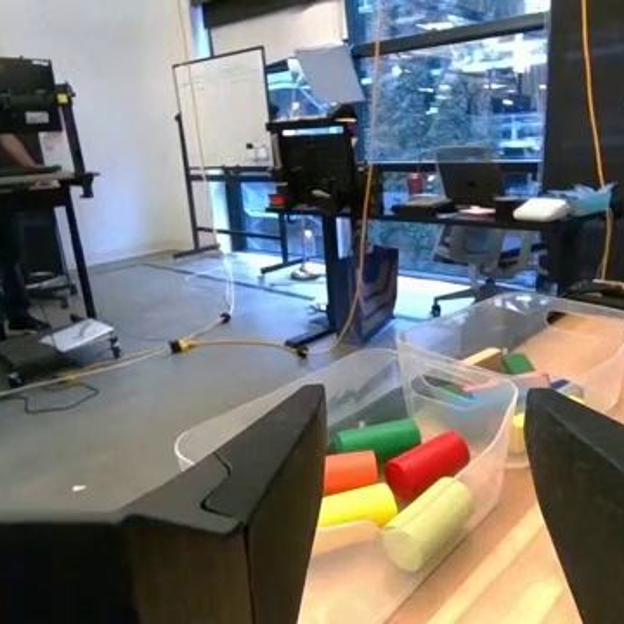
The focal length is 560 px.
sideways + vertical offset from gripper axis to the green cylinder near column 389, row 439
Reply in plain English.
To center the green cylinder near column 389, row 439 on the tool axis, the gripper moves 0.01 metres right and 0.17 metres down.

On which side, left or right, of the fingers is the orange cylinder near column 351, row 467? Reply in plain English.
It's left for the orange cylinder near column 351, row 467.

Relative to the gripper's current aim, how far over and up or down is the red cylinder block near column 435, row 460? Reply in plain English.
The move is 0.04 metres right and 0.17 metres down.

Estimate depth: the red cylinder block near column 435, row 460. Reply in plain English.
Somewhere near 0.39 metres.

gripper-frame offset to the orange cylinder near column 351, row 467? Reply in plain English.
The fingertips will meet the orange cylinder near column 351, row 467 after a gripper-frame move of 0.02 metres left, 0.17 metres down and 0.23 metres forward.

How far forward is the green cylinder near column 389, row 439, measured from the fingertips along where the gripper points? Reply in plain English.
About 0.26 metres, forward only.

